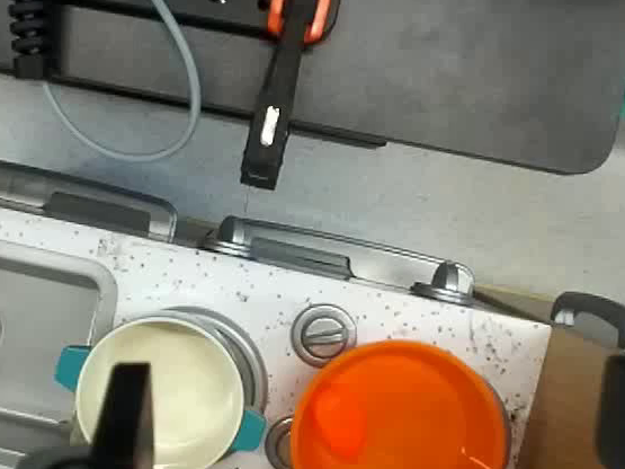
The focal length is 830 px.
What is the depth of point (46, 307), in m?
0.742
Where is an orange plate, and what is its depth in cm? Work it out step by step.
Location: (422, 463)
Edges: (289, 443), (507, 443)
Size in pixels = 507 - 289 = 218 px
Physical size ≈ 16.8 cm
Depth = focal length * physical size / size in pixels = 830 * 16.8 / 218 = 64.0 cm
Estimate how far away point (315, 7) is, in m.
0.408
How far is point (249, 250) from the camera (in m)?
0.699
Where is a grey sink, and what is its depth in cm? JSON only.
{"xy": [33, 311], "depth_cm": 74.4}
